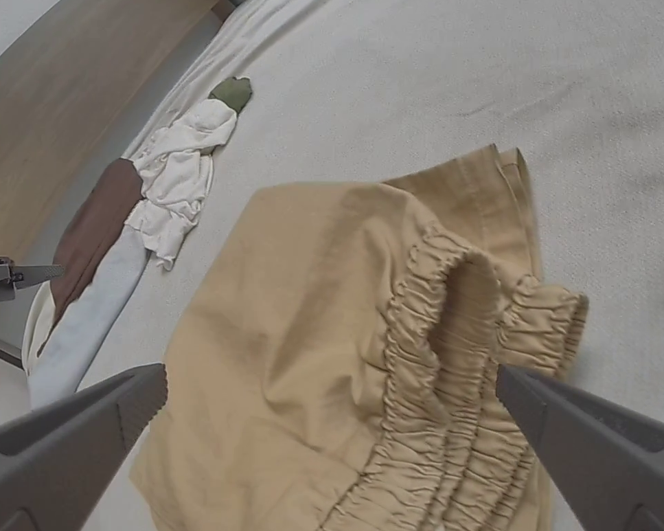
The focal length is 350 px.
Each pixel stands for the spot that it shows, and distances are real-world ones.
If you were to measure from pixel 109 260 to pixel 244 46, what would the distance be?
563mm

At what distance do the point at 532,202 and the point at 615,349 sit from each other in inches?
3.15

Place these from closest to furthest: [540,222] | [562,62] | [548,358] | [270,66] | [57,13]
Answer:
[548,358] < [540,222] < [562,62] < [270,66] < [57,13]

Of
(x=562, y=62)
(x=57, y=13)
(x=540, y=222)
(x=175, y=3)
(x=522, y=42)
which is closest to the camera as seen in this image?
(x=540, y=222)

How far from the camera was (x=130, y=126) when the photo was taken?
0.968 meters

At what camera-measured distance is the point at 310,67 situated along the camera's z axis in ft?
1.332

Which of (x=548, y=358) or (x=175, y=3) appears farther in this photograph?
(x=175, y=3)

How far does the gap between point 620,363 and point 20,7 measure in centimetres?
144.5

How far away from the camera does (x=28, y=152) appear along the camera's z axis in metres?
0.742

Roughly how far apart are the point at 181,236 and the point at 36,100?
0.828 meters

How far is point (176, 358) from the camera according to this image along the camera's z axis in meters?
0.243

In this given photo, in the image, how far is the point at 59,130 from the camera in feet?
2.604

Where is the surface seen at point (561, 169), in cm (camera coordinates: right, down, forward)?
(11.6, -4.4, 15.5)

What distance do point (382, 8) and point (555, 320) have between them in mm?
418

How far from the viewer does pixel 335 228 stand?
0.198 metres

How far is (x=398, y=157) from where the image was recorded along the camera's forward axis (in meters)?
0.238

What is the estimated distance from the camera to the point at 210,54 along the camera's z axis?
0.889 metres

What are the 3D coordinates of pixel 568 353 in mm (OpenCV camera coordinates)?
(84, 35, 116)

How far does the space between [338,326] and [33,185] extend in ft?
3.312

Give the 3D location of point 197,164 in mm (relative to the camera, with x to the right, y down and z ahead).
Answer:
(-177, -127, 435)

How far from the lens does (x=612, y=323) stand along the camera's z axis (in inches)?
4.66

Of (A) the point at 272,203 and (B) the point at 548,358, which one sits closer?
(B) the point at 548,358

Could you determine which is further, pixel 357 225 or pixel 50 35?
pixel 50 35
